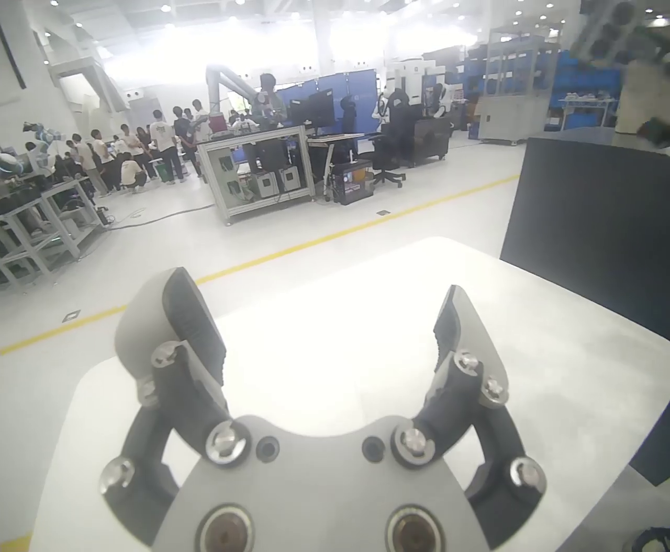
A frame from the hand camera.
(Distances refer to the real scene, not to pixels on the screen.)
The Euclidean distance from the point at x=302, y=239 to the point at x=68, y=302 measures 2.32 m.
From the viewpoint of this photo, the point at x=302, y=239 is 2.55 m away.
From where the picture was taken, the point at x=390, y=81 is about 3.73 m away.
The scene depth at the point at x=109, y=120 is 5.00 m.
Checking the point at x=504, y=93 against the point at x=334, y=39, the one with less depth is the point at x=504, y=93.
